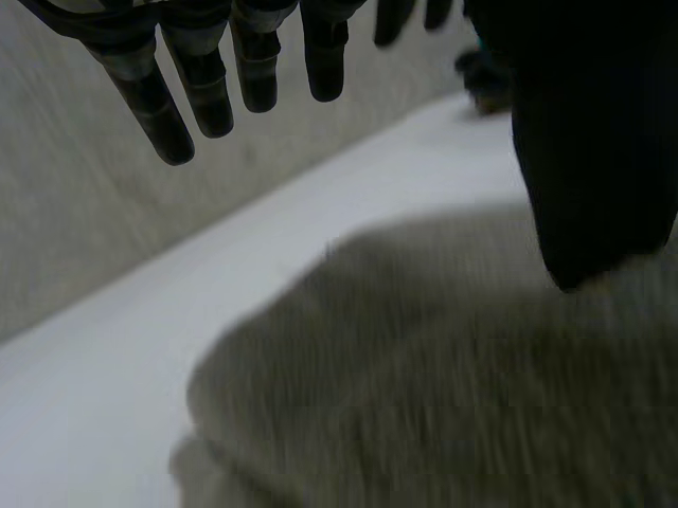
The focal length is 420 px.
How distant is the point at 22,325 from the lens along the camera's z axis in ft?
1.796

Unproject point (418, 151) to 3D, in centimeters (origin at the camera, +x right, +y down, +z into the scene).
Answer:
(10.3, -13.9, 54.5)

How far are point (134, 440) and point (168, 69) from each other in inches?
21.20

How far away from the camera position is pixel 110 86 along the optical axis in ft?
1.845

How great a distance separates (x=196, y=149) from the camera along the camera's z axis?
636 millimetres

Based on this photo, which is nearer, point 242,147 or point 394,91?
point 242,147

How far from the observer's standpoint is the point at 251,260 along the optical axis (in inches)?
16.87

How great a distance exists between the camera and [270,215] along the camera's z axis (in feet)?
1.854

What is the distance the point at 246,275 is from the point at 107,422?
6.70 inches

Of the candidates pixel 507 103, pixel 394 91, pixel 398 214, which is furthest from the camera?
pixel 394 91

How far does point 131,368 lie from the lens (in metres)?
0.320

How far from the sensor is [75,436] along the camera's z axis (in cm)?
26.5

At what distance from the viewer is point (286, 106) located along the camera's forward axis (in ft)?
2.320

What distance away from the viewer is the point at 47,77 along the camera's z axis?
524mm

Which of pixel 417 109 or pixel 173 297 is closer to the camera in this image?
pixel 173 297

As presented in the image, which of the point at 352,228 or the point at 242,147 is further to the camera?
the point at 242,147

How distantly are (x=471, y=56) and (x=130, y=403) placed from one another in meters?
0.539

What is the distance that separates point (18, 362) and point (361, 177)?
44.8cm

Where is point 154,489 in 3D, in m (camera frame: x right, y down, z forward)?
(-0.089, 0.111, 0.196)

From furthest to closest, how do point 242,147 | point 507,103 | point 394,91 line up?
point 394,91 → point 242,147 → point 507,103

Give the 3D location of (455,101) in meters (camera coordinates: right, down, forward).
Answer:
(0.214, -0.292, 0.771)

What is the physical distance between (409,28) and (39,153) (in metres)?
0.684

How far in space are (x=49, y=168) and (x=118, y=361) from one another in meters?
0.345
